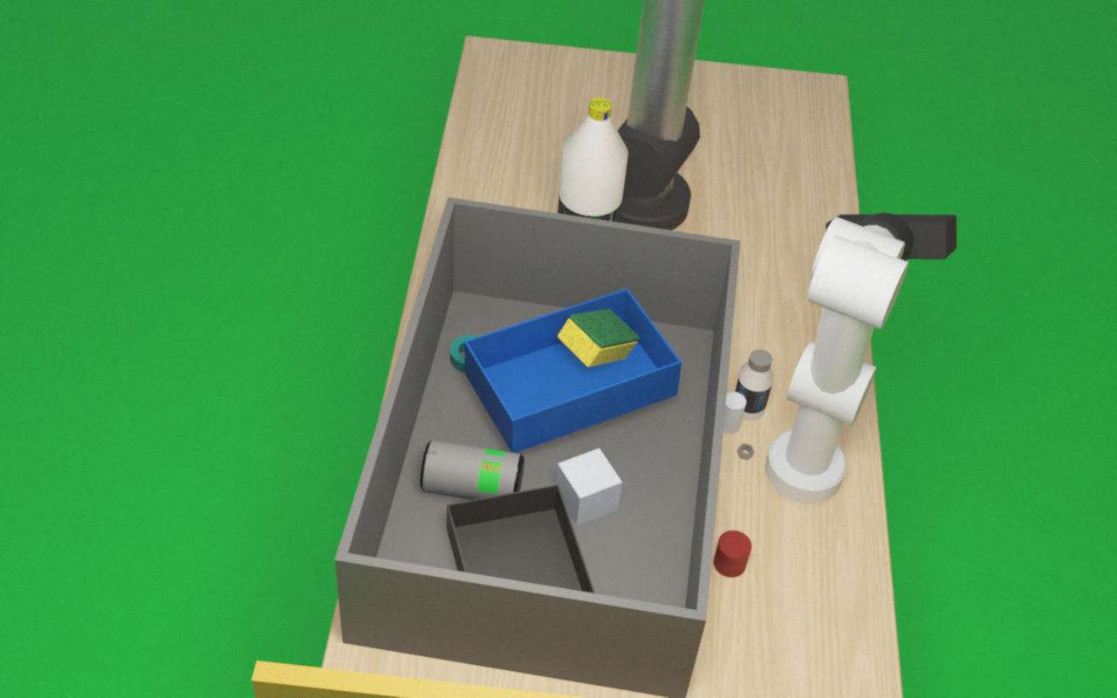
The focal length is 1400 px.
1. what depth is the spot at pixel (612, 164) at
Report lengths in m. Just the number.
1.87
2. Estimate the camera's range to the bin near (558, 383). Report lengths in m. Just the number.
1.85
3. I'd like to know which is nearer the camera: the can near (469, 471) or the spot at pixel (691, 316).
can near (469, 471)
4. Depth to the sponge near (598, 337), please. Report lengths in m. Just the number.
1.80
5. Work out how far the cube near (588, 486) is from the camera's viewpoint. Report lengths in m. Just the number.
1.72
6. Give me the depth of the spot at pixel (839, 323). Report lengths in m. Just the number.
1.54
7. How big is the depth gap between the spot at pixel (195, 42) and the spot at pixel (256, 614)? Report lengths in m. Just the number.
1.14
8. Looking at this photo, is the spot at pixel (886, 455) farther from the camera than the spot at pixel (611, 34)? Answer yes or no.
no
